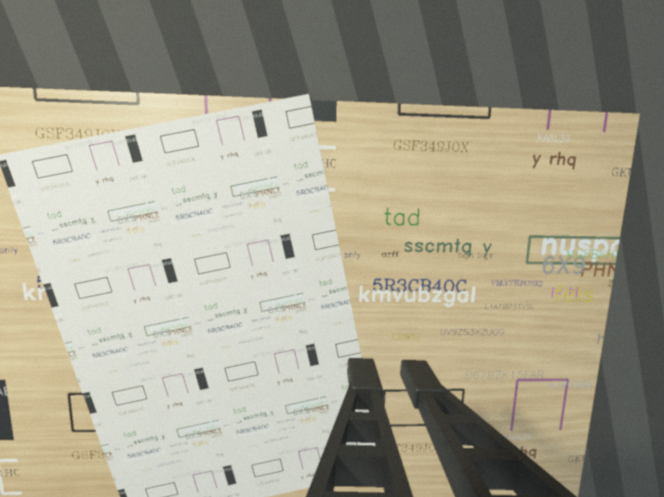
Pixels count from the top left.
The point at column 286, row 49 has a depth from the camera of 8.1 inches.
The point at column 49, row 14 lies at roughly 7.7 inches from the camera.
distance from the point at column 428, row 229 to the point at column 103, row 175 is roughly 9.0 inches
